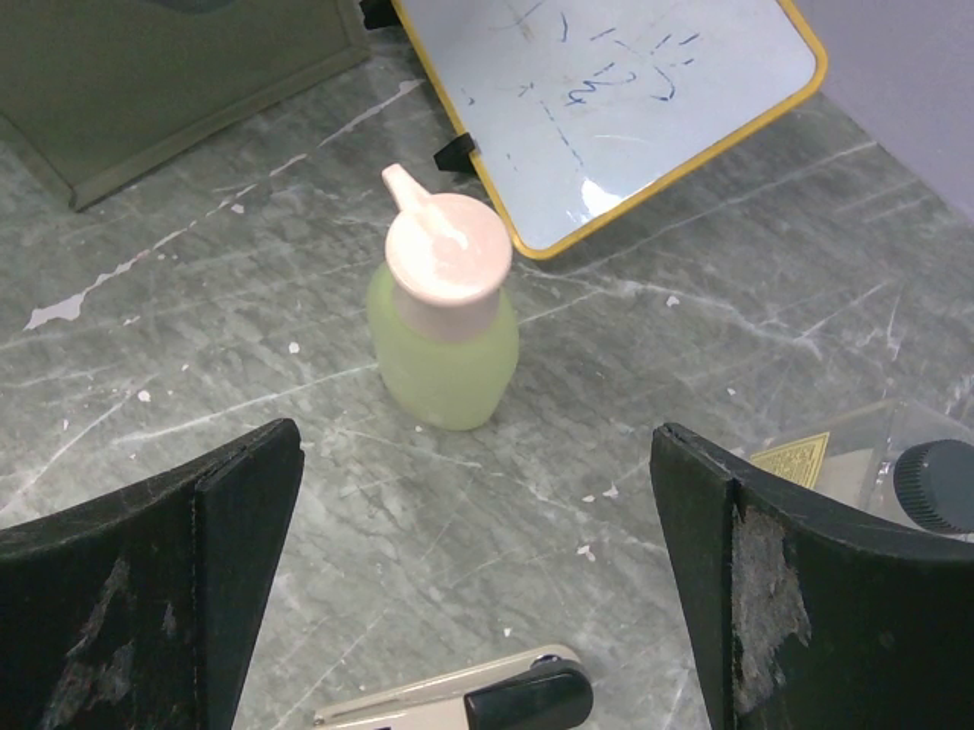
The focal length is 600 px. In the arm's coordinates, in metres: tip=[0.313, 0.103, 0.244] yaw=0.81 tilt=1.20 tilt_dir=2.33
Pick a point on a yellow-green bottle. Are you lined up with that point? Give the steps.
Yellow-green bottle: at (442, 312)
Where the gripper would land if lowered vertically: (450, 505)
Error right in the picture: about -0.011 m
Error up in the picture: about 0.057 m
Picture right, in the arm's axes = (cos(yaw), sin(yaw)) = (cos(0.81), sin(0.81)) = (0.689, 0.724)
Picture up, in the arm's axes = (-sin(yaw), cos(yaw)) = (-0.724, 0.689)
Move = error right * picture right + error up * picture up = -0.011 * (0.689, 0.724) + 0.057 * (-0.724, 0.689) = (-0.049, 0.031) m
Target = tip + move = (0.313, 0.103) + (-0.049, 0.031) = (0.264, 0.134) m
Distance to move = sqrt((-0.049)^2 + 0.031^2) = 0.058 m
Lined up (within 0.02 m)? 0.058 >= 0.02, so no
